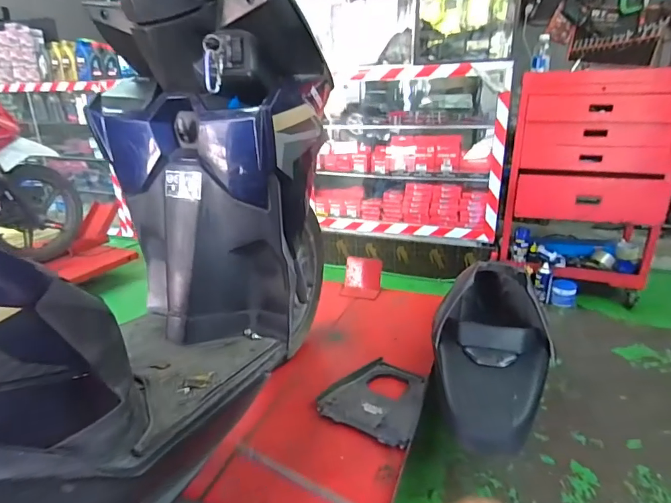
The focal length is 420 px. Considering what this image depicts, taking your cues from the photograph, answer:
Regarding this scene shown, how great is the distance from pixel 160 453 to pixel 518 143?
5.833 feet

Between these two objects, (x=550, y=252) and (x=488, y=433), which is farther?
(x=550, y=252)

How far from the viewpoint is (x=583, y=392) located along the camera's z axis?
1421mm

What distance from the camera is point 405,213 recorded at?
87.00 inches

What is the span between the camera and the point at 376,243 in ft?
7.506

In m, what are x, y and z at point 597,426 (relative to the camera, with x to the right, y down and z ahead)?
(0.881, 0.590, 1.422)

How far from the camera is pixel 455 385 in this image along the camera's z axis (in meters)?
0.996

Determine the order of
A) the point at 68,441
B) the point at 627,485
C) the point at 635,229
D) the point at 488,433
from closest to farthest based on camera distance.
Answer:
1. the point at 68,441
2. the point at 488,433
3. the point at 627,485
4. the point at 635,229

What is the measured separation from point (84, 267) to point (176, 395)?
1.996 m

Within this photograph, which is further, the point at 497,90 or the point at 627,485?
the point at 497,90

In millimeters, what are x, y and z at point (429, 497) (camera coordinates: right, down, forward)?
(225, 593, 1018)

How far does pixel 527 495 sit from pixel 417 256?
4.183 ft

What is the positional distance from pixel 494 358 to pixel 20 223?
2.222 meters

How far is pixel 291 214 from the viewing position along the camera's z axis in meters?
0.860

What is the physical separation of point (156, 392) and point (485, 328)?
809 millimetres

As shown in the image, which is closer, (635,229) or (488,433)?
(488,433)

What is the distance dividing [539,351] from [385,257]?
1.270 meters

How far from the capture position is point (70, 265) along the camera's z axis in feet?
7.415

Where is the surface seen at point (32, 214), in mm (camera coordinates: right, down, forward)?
(-1493, -183, 2085)

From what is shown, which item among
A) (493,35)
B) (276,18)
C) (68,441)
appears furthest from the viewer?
(493,35)

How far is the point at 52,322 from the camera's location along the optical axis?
0.406 metres

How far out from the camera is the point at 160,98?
2.604 ft

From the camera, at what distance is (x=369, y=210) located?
7.465 ft
